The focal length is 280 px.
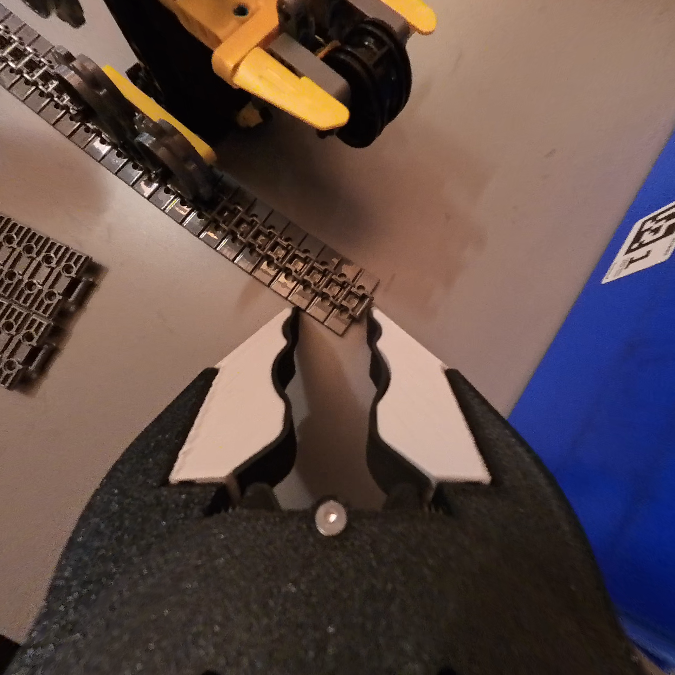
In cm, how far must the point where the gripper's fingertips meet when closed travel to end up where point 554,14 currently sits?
23.6

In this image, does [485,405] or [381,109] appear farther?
[381,109]

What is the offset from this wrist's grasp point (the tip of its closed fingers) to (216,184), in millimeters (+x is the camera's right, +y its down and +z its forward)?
(-69, -73, 8)

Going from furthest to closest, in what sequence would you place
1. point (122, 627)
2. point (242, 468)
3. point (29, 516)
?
point (29, 516) → point (242, 468) → point (122, 627)

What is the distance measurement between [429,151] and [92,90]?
0.169 metres

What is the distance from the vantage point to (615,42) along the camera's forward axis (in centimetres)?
17.7

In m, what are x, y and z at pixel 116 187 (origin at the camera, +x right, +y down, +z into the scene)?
(-0.127, -0.086, 0.162)

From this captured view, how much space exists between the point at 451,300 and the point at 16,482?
244 mm

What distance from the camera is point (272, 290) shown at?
0.157 meters

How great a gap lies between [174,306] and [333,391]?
98 mm

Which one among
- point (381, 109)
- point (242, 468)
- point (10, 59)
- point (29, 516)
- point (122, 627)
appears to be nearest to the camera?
point (122, 627)

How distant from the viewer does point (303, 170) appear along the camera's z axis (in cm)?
16.5

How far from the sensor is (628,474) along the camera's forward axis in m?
0.078

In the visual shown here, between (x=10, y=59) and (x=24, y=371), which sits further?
(x=10, y=59)

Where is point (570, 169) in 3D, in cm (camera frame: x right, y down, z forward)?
(13.8, -9.9, 16.7)

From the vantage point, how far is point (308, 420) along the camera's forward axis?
14.9 centimetres

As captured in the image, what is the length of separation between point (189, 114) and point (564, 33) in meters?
0.234

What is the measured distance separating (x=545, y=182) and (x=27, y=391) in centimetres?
30.8

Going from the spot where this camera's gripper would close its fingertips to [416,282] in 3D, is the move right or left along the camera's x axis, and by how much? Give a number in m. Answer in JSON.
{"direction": "right", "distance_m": 0.044}

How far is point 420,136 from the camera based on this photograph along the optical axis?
169 mm

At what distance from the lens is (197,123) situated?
150mm

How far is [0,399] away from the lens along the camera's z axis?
0.483 ft

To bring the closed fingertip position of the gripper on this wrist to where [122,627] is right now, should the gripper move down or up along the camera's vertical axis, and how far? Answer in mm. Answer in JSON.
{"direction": "down", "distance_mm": 55}

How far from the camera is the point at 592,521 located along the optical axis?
7.9 centimetres

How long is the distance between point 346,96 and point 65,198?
17.2 centimetres

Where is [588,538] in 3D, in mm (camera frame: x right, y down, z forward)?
(68, 55, 77)

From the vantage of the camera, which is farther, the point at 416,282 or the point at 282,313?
the point at 416,282
